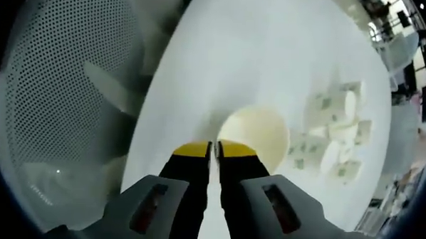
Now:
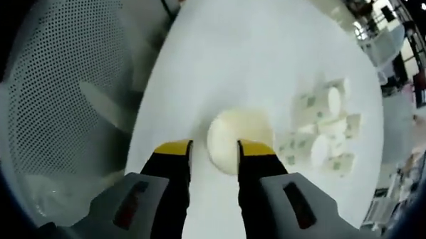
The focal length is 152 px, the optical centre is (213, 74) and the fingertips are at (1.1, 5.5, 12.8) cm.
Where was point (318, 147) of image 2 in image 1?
[329, 152]
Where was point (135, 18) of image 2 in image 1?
[147, 1]
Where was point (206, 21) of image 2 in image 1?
[223, 8]
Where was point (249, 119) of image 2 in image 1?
[262, 117]
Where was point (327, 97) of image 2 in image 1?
[344, 100]
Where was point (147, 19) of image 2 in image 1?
[159, 3]
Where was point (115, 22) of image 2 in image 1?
[124, 4]
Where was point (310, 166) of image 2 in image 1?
[318, 171]
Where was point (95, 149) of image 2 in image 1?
[99, 134]
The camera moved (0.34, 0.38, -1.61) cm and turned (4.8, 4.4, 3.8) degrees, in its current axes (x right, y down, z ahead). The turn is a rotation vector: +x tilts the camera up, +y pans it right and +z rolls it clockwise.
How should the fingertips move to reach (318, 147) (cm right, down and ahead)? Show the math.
Match in image 1: (329, 152)
Lens distortion: too large to triangulate
Depth ≈ 14.7 cm
Right of the camera ≈ 13.8 cm
Down from the camera ≈ 9.6 cm
Offset = (right, down, depth) - fingertips = (13.8, 9.6, 14.7) - (1.1, 5.5, 12.8) = (12.7, 4.1, 1.9) cm
If I closed now, would that point be between the fingertips? no
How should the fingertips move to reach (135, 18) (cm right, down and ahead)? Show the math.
Match in image 1: (147, 1)
Lens distortion: too large to triangulate
Depth ≈ 17.9 cm
Right of the camera ≈ -10.7 cm
Down from the camera ≈ -7.8 cm
Offset = (right, down, depth) - fingertips = (-10.7, -7.8, 17.9) - (1.1, 5.5, 12.8) = (-11.8, -13.3, 5.1) cm
If I closed now, would that point be between the fingertips? no
